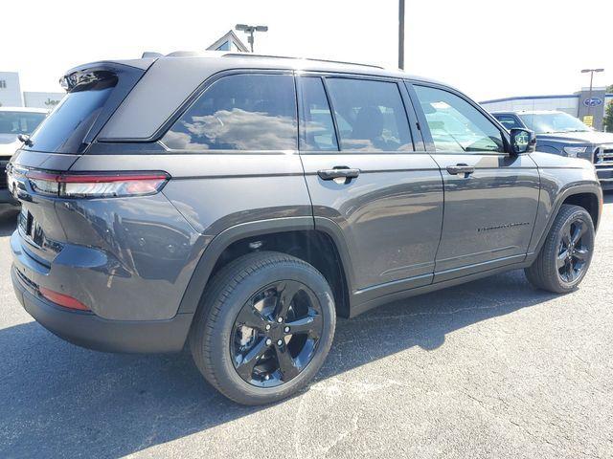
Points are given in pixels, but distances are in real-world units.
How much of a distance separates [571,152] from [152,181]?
9462 millimetres

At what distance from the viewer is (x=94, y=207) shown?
2098 mm

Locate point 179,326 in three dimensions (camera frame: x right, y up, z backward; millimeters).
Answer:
(-622, -477, -2363)

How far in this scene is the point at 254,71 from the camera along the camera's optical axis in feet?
8.57

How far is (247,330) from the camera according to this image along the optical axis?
8.51ft

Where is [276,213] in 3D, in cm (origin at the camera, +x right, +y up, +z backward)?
(-16, 8, -251)

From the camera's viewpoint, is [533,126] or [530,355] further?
[533,126]

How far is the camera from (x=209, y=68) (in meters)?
2.46

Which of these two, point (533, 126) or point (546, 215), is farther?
point (533, 126)

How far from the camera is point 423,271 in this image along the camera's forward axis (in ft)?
10.9

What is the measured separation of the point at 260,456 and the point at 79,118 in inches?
72.9

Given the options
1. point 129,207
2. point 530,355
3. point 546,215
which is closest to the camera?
point 129,207

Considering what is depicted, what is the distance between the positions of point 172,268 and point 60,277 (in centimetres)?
51

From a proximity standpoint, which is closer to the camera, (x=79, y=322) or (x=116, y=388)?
(x=79, y=322)

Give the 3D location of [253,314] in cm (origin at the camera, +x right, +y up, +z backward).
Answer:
(-28, -45, -254)

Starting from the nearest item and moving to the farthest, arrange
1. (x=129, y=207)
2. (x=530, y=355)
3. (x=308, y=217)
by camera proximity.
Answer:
1. (x=129, y=207)
2. (x=308, y=217)
3. (x=530, y=355)

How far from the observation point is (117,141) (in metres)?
2.20

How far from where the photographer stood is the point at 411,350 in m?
3.29

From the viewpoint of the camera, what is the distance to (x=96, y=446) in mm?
2318

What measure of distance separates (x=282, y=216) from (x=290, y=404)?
1061mm

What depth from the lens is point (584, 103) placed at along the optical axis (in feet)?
124

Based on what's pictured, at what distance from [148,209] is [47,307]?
74 centimetres

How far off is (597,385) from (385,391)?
1.25m
